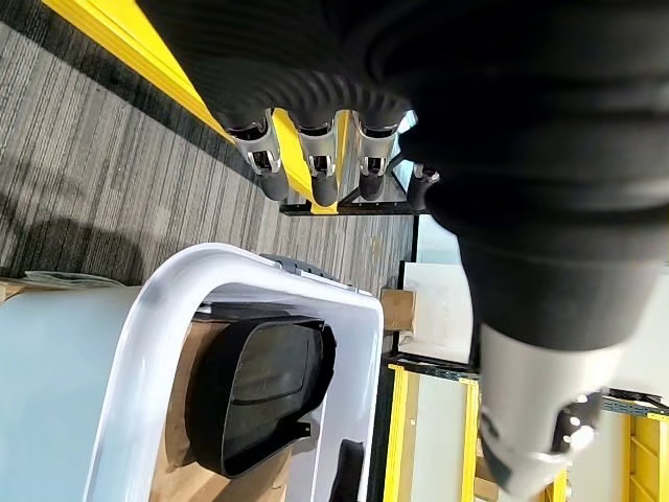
> The spot at pixel (259,211) or the spot at pixel (598,400): which one is nearer the camera?
(A) the spot at pixel (598,400)
(B) the spot at pixel (259,211)
(A)
> The spot at pixel (148,257) or the spot at pixel (310,440): which one is nearer the camera?
(A) the spot at pixel (310,440)
(B) the spot at pixel (148,257)
(A)
> The spot at pixel (122,235) or the spot at pixel (270,170): which one is nearer the camera?
(A) the spot at pixel (122,235)
(B) the spot at pixel (270,170)
(B)
> What's the camera's distance to the spot at pixel (69,406)?
(A) 10.2 centimeters
(B) 2.8 centimeters
(C) 5.4 centimeters
(D) 19.5 centimeters
(D)
